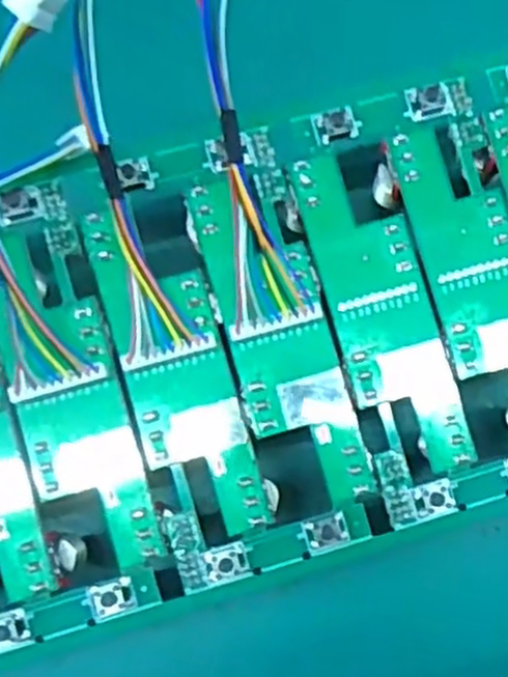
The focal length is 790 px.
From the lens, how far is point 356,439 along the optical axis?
0.606ft

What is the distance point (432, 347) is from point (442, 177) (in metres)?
0.04

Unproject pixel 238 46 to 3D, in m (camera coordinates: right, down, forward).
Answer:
(-0.003, -0.076, 0.216)

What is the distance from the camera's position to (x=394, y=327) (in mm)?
190

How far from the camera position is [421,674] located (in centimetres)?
21.8

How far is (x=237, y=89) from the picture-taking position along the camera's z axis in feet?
0.68

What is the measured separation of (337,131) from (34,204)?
73 mm

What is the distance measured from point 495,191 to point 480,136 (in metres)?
0.01

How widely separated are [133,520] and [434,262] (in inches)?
3.69

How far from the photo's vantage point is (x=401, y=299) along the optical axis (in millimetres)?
190

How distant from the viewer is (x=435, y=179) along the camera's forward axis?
7.66 inches

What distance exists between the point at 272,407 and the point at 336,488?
24mm

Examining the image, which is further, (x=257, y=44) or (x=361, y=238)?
(x=257, y=44)

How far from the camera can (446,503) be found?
18.0cm

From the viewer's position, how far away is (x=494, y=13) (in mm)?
249

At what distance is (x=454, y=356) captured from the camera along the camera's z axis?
0.19 metres

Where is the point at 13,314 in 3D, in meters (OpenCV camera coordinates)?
(-0.050, -0.005, 0.177)

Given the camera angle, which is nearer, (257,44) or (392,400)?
(392,400)

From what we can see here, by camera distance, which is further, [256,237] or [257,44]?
[257,44]

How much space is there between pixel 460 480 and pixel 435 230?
0.201 feet

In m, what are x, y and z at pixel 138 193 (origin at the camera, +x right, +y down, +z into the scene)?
(-0.027, -0.034, 0.196)
